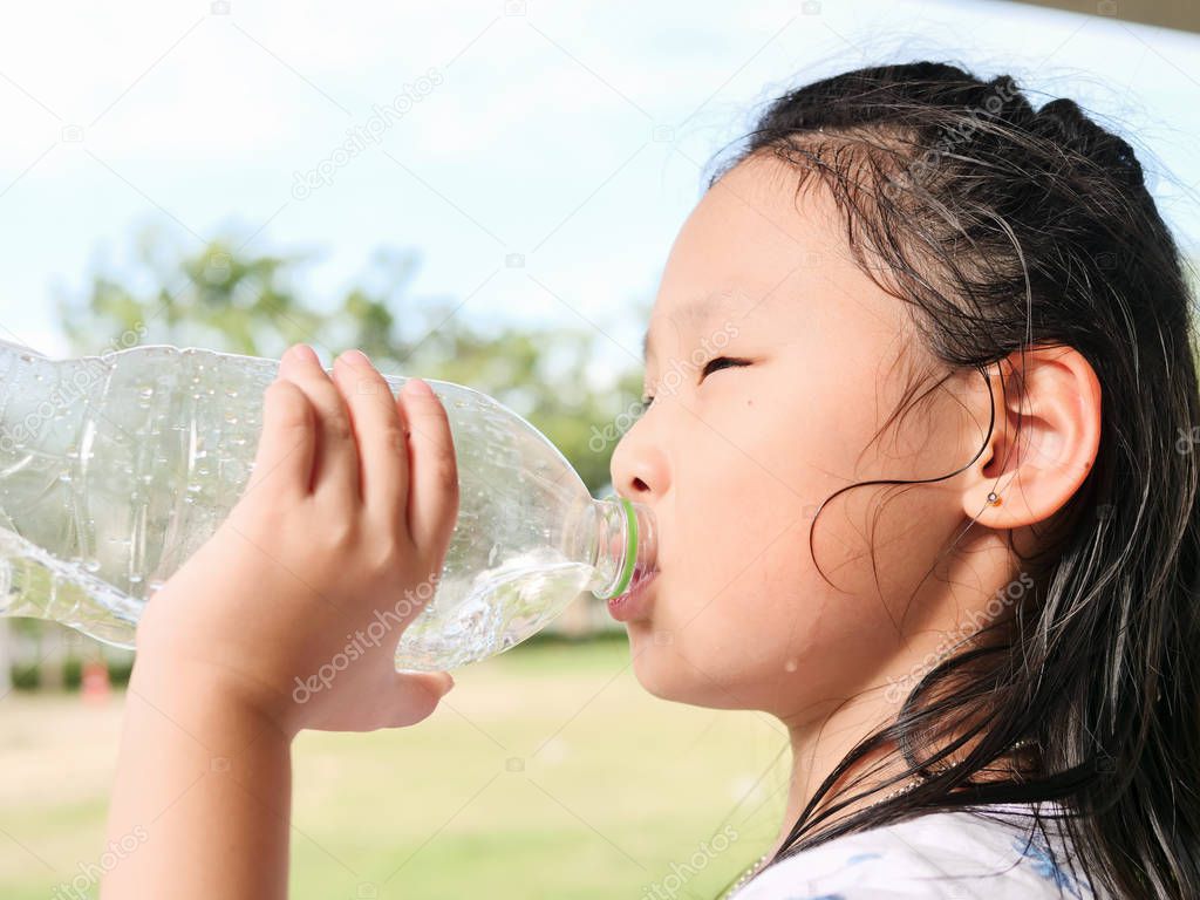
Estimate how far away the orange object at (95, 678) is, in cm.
791.4
